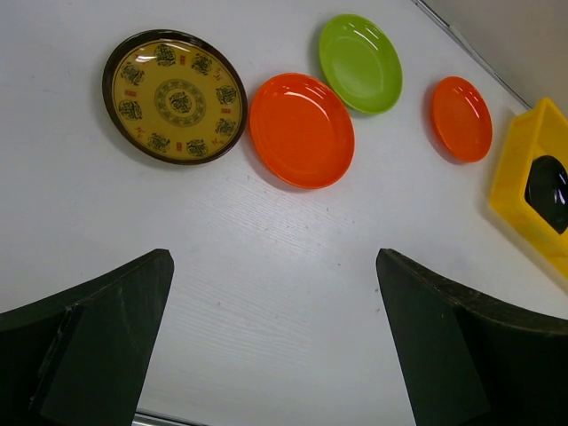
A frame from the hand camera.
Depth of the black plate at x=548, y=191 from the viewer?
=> 63.2 centimetres.
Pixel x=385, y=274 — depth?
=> 14.3 centimetres.
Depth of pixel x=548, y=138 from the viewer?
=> 68.7 centimetres.
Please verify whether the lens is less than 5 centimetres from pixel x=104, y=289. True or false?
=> False.
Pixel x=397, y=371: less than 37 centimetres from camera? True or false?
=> False.
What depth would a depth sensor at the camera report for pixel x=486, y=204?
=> 60.4 centimetres.
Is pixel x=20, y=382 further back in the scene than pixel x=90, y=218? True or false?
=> False.
